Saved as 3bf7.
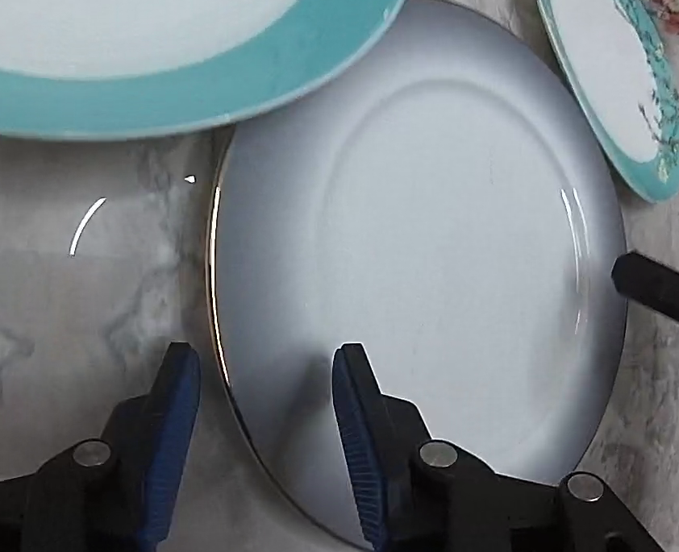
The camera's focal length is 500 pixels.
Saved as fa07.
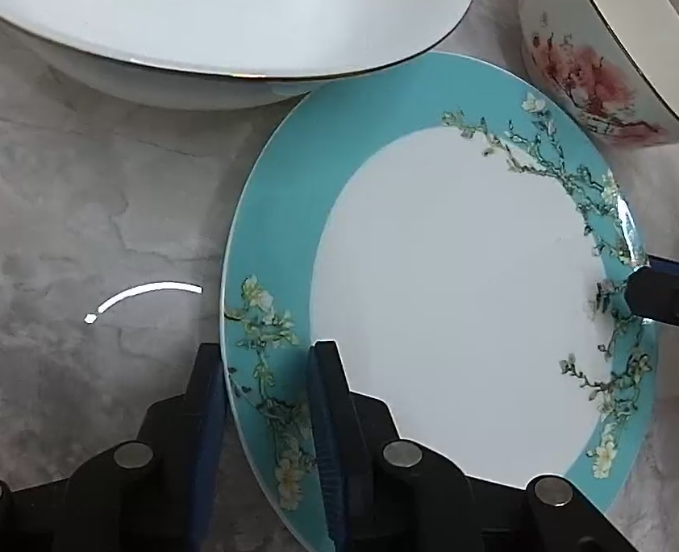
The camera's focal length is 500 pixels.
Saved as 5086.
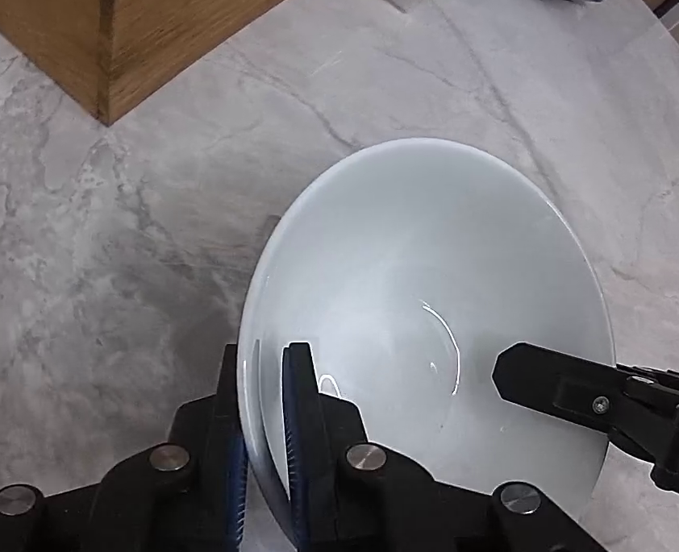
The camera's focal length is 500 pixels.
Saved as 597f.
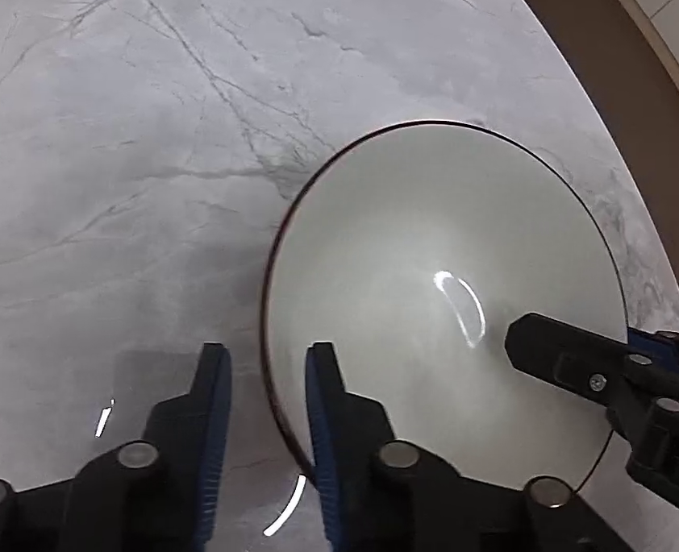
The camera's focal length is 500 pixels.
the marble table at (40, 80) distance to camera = 16.5 cm
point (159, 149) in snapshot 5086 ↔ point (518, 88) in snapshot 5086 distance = 24.7 cm
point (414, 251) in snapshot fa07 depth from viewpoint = 15.4 cm
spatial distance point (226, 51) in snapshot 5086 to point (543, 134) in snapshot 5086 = 21.7 cm
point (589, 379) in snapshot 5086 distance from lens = 13.7 cm
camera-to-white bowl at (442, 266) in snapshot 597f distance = 17.9 cm
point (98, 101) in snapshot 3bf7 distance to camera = 10.2 cm
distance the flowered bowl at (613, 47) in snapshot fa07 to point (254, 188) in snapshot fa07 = 14.3 cm
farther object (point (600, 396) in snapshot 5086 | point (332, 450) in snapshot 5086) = Point (600, 396) in snapshot 5086
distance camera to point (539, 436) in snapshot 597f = 15.9 cm
